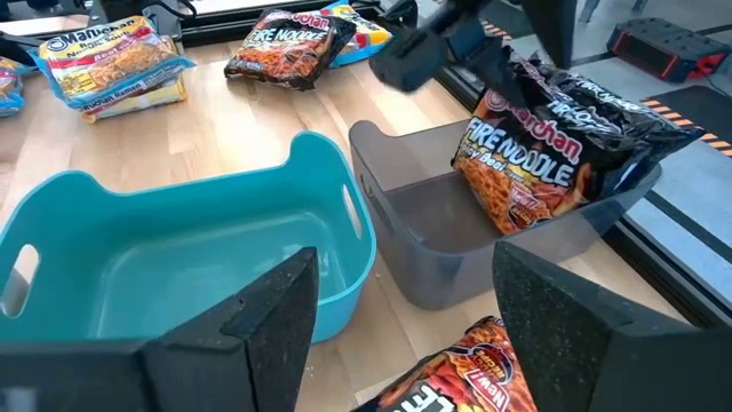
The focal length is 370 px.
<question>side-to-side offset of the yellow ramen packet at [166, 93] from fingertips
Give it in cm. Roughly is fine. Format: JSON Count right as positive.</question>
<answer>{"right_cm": -24}</answer>
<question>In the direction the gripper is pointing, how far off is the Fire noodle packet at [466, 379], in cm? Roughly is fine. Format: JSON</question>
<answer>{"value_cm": 6}</answer>
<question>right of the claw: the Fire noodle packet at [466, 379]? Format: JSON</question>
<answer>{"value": true}</answer>
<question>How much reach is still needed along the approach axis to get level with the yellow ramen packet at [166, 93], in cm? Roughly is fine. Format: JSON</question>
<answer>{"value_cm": 35}</answer>
